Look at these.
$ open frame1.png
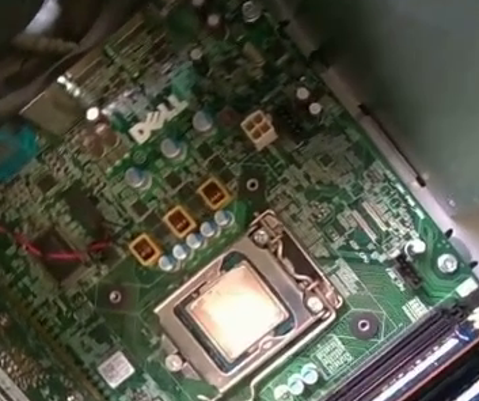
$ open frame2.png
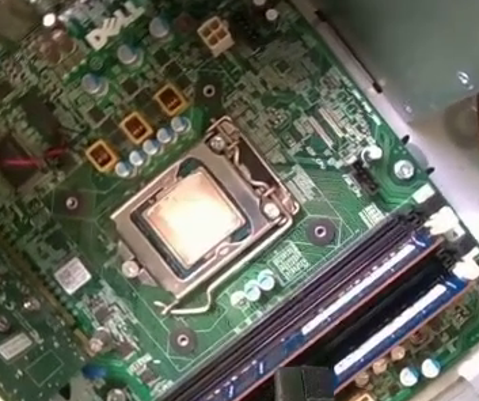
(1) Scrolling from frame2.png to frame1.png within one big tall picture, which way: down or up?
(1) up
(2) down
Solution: 1
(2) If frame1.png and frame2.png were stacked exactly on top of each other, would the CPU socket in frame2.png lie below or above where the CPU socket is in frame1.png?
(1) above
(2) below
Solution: 1
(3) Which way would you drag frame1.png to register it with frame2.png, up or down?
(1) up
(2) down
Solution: 1
